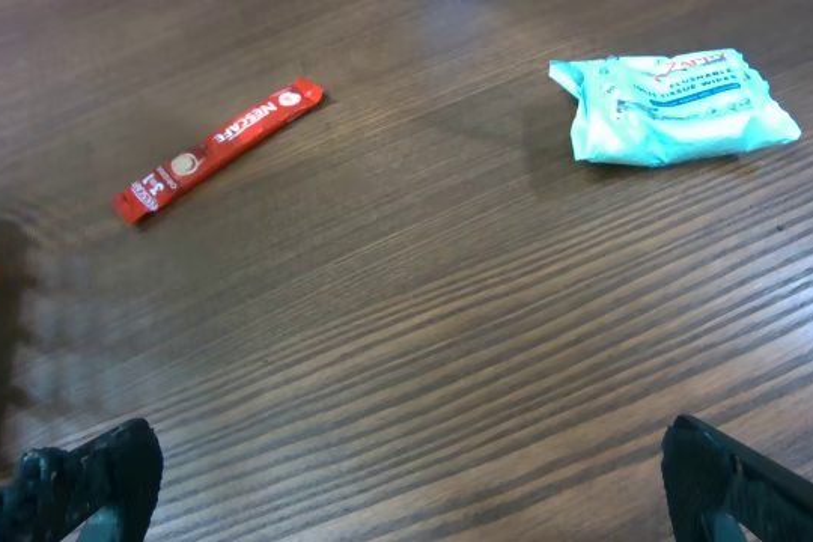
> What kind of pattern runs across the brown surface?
Streaky wood grain lines
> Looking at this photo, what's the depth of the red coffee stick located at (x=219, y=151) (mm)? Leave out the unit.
322
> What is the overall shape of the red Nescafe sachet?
A long, thin rectangle
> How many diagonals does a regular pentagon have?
A regular pentagon has five diagonals.
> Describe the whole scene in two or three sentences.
A red Nescafe stick and a pale teal packet of tissue wipes lie apart on a brown wooden surface with visible grain. The dark tips of a gripper show at the bottom left and bottom right corners. The middle of the surface is empty.
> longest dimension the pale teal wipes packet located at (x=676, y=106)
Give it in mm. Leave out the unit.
111
